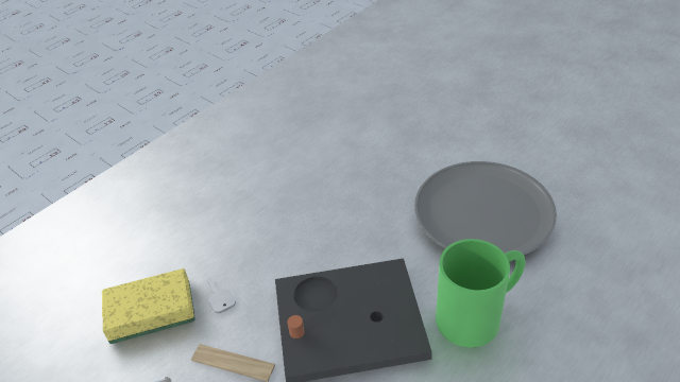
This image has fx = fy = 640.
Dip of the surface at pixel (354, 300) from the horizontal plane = 0 degrees
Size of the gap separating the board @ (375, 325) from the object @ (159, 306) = 98mm
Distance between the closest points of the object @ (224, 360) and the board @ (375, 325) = 10mm
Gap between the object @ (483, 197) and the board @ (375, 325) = 48mm
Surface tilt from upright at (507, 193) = 90 degrees
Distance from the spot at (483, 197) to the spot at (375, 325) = 256mm
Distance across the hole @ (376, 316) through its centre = 15mm
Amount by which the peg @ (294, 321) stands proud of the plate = 21mm
